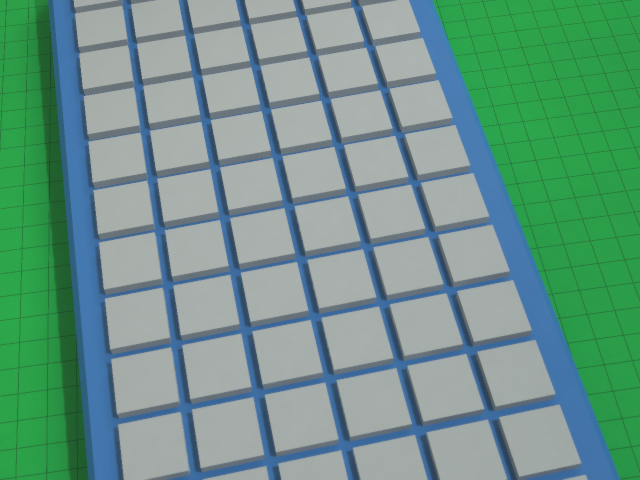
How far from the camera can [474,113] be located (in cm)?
31.4

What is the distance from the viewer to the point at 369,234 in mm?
285

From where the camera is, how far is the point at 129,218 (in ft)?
0.952

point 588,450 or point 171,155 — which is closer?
point 588,450

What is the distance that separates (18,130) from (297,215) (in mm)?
107

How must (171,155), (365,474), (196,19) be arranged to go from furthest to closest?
(196,19) > (171,155) > (365,474)

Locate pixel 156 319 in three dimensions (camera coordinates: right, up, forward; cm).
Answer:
(-4.4, -2.2, 27.1)

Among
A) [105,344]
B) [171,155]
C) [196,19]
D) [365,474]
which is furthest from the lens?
[196,19]

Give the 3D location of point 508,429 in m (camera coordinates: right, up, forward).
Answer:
(0.047, -0.048, 0.251)

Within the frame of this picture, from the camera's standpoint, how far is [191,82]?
319mm

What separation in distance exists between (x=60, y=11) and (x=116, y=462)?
0.166 meters

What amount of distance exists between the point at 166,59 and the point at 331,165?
69 millimetres

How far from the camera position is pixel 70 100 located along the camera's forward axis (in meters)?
0.320

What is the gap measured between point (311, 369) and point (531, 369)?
0.188 feet

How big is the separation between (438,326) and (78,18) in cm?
16.4

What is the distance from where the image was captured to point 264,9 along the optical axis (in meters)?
0.336

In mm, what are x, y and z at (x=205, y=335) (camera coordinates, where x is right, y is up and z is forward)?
(-31, -26, 271)

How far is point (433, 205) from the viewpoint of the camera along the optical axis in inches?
11.42

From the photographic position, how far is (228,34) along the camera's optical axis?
1.084 ft

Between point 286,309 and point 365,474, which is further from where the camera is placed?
point 286,309

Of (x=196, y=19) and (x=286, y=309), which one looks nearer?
(x=286, y=309)

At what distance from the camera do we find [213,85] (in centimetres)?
31.8

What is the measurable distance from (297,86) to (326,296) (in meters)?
0.078
